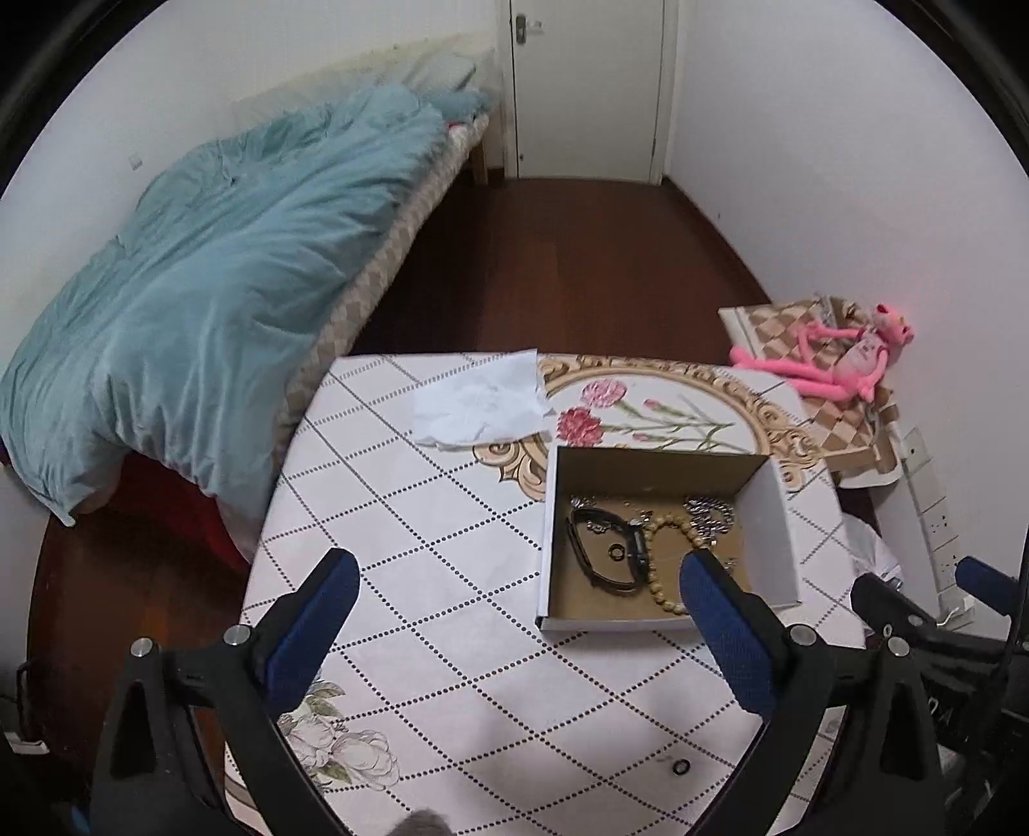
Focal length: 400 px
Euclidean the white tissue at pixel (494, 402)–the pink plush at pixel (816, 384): 0.738 m.
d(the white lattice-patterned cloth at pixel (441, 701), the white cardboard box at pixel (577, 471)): 0.204 m.
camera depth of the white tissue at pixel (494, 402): 0.381 m.
